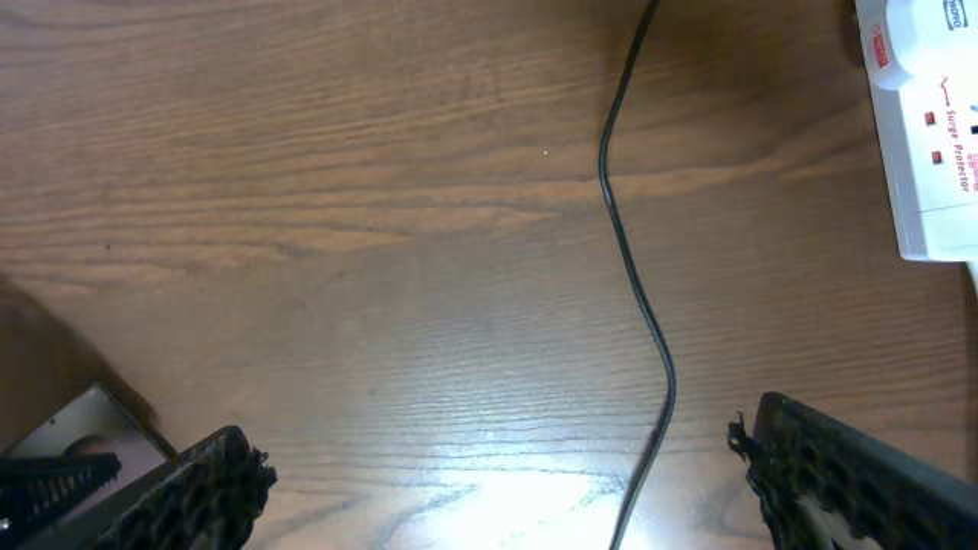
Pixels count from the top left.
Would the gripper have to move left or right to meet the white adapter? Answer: Right
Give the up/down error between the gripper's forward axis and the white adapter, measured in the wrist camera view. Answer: 7.9 centimeters up
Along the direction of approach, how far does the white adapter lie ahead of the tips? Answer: 20.8 centimeters
